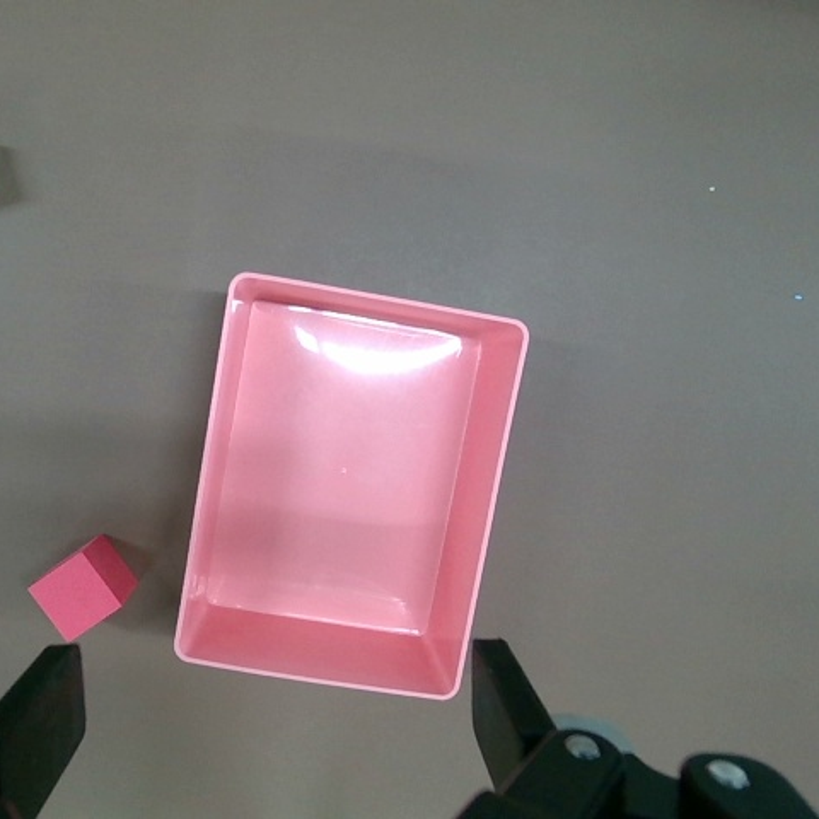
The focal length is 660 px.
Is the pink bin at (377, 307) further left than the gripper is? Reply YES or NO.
NO
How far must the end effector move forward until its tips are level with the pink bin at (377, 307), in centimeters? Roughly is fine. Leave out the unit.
40
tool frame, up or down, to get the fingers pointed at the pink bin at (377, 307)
up
